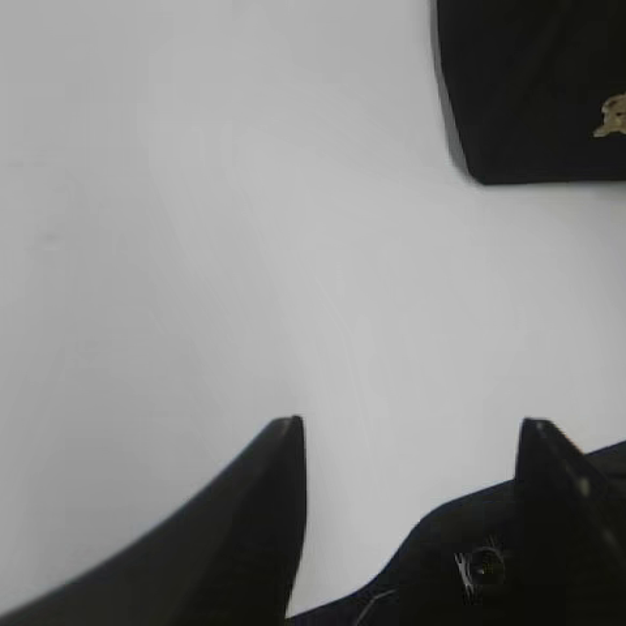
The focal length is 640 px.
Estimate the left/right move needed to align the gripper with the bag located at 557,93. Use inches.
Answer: right: 2.7
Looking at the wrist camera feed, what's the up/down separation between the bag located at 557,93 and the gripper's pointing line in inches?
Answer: up: 2.2
